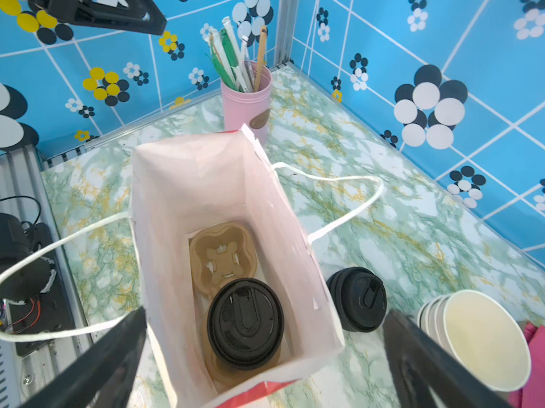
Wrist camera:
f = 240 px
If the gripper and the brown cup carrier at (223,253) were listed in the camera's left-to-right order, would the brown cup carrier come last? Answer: No.
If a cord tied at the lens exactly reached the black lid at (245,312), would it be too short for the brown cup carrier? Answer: Yes.
